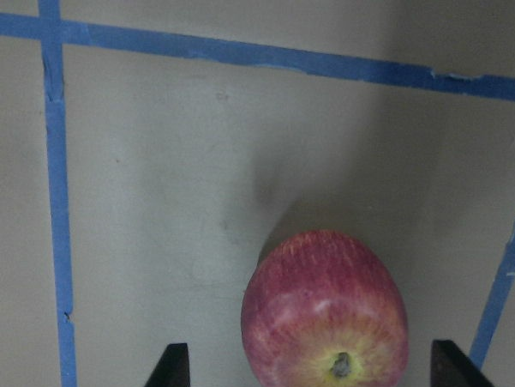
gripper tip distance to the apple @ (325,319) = 0.017 meters
